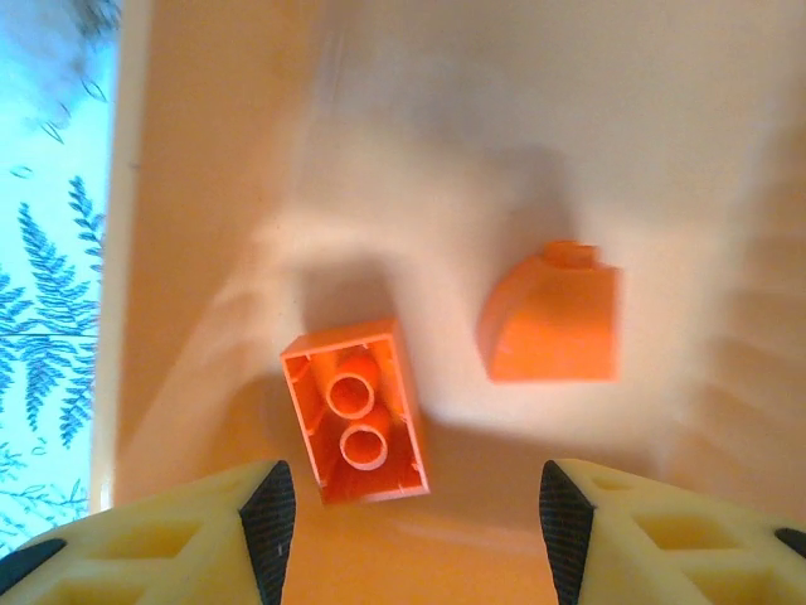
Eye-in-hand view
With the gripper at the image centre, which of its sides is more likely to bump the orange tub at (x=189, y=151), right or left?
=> left
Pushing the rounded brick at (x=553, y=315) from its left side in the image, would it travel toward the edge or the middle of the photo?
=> the edge
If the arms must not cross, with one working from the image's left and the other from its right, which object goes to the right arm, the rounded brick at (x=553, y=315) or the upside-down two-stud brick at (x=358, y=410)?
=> the rounded brick
